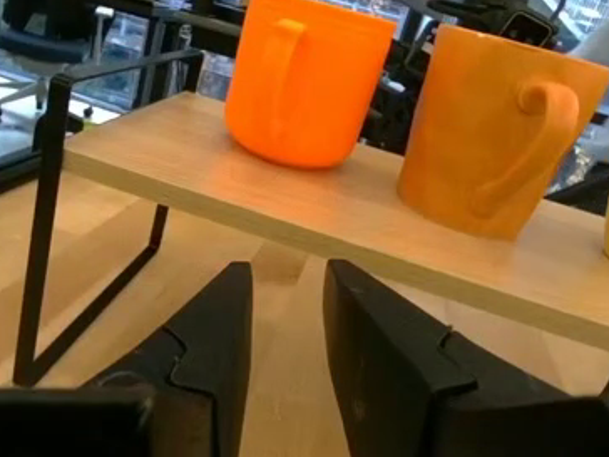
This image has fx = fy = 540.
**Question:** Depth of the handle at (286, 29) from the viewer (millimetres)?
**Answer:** 279

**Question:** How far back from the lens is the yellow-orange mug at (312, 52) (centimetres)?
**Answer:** 28.2

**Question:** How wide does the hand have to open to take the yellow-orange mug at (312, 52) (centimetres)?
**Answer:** 7.8

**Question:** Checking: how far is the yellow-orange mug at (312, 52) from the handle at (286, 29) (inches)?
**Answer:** 0.7

